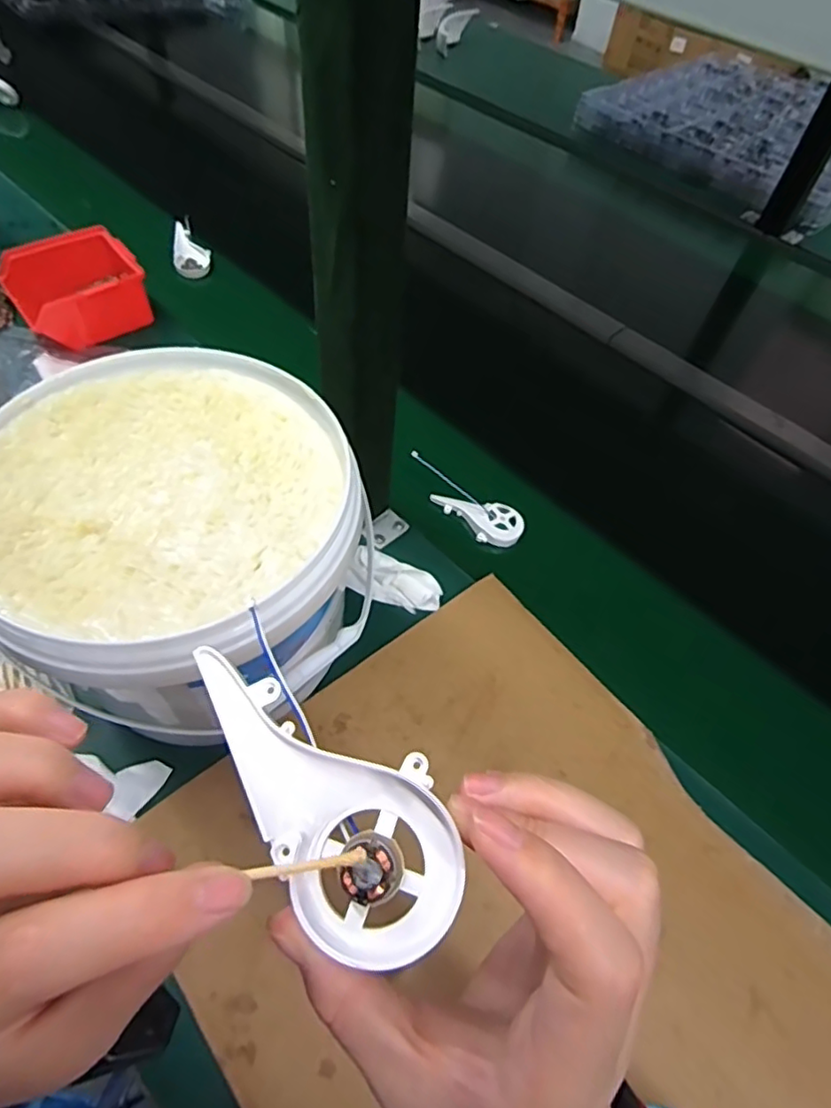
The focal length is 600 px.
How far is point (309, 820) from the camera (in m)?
0.150
